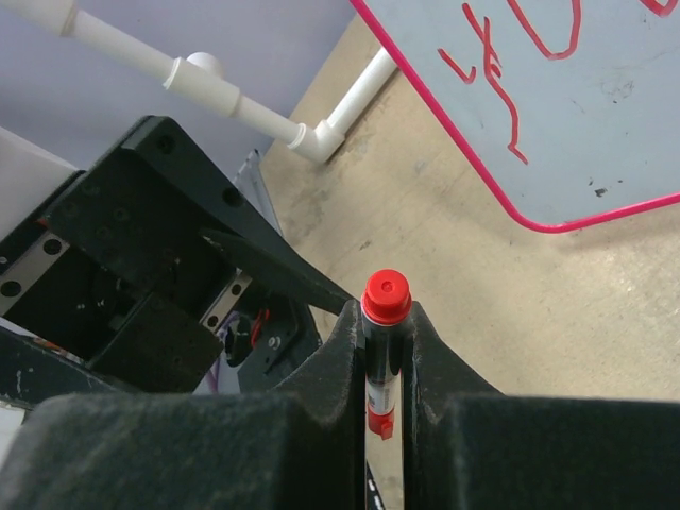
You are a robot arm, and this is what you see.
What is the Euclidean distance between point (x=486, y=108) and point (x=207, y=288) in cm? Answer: roughly 16 centimeters
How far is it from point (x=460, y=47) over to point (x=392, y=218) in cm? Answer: roughly 22 centimeters
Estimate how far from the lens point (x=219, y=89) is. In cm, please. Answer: roughly 47 centimeters
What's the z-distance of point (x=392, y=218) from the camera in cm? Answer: roughly 42 centimeters
